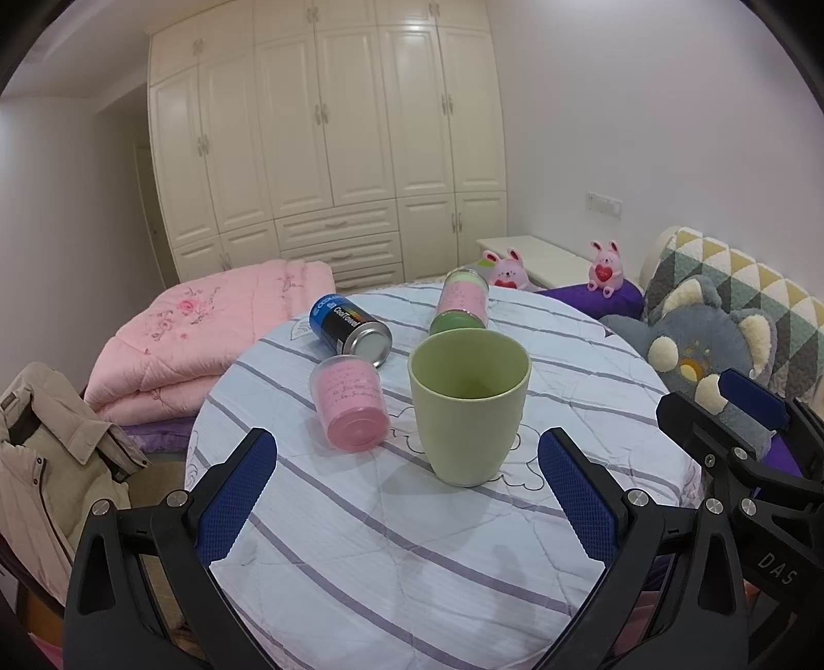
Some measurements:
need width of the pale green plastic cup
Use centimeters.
7.0

